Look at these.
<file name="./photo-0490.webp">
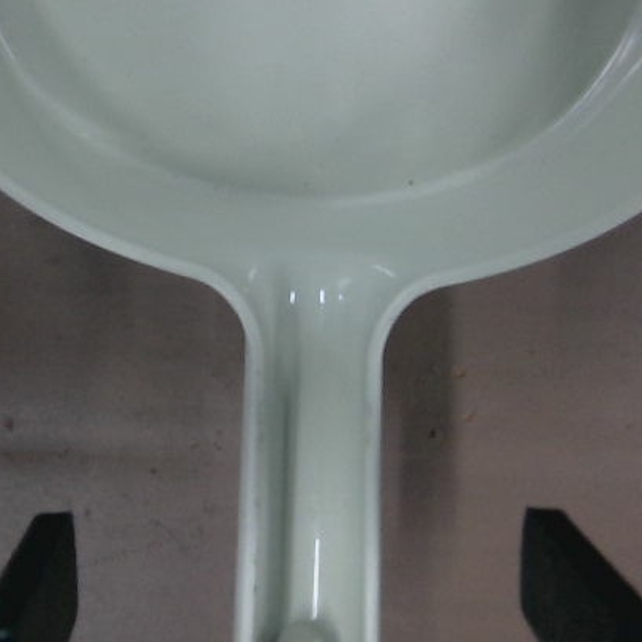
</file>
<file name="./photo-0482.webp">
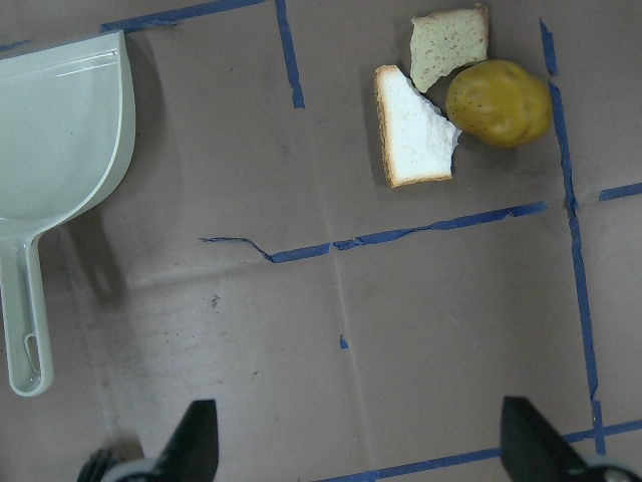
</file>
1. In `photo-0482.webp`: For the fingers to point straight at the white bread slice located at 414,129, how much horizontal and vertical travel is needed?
Right: 71 millimeters / up: 129 millimeters.
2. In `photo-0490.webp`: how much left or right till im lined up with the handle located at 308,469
Right: 3 millimeters.
